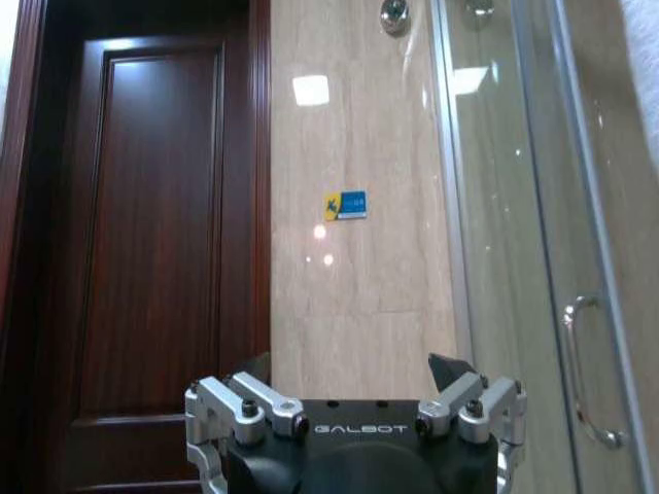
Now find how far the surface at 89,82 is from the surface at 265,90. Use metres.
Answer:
0.634 metres.
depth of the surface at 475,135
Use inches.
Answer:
37.9 inches.
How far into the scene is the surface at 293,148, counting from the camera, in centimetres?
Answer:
98.4 centimetres.
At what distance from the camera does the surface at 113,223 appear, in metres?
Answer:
1.037 metres.
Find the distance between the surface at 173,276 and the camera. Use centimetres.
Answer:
100.2 centimetres.
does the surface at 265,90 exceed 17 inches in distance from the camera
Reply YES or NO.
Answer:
YES.
